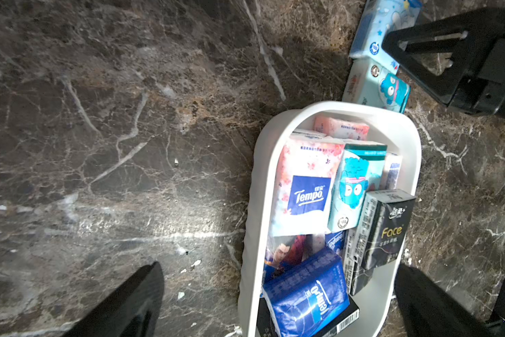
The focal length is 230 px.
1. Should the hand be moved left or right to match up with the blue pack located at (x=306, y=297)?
right
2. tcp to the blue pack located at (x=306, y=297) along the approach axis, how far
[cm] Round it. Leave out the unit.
6
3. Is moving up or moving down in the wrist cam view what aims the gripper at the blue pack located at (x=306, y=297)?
down
